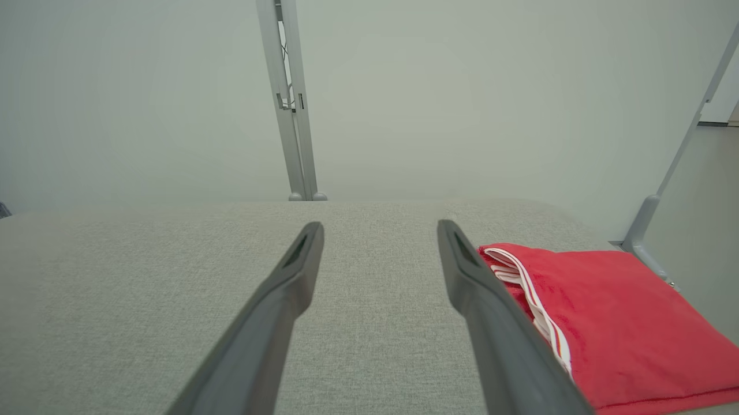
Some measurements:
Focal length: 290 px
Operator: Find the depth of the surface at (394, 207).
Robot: 18.5 inches
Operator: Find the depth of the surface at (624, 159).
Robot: 28.6 inches
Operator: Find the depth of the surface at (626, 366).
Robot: 8.3 inches
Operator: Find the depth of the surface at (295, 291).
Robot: 3.3 inches
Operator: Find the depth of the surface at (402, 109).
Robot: 26.8 inches
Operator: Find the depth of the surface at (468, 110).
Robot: 26.7 inches
